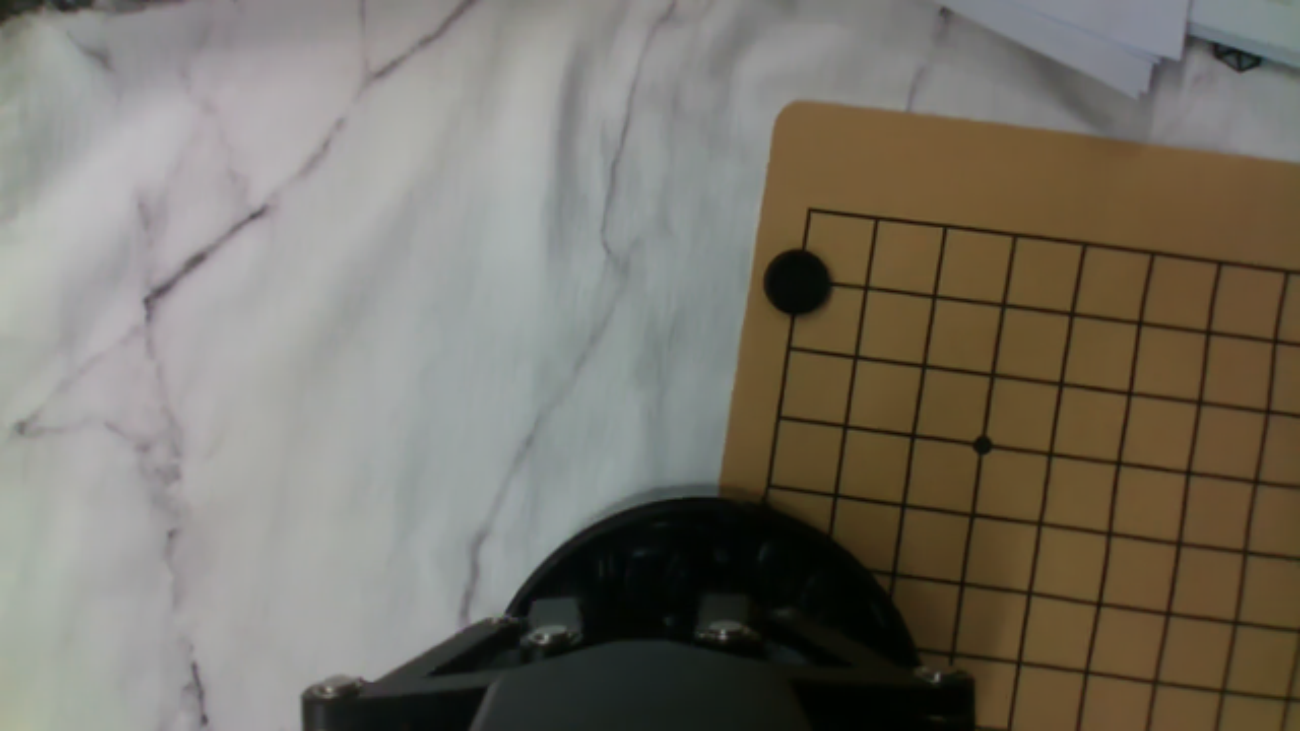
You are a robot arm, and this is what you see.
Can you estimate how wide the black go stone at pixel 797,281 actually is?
2.1 cm
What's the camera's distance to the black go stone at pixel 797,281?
30.0 cm
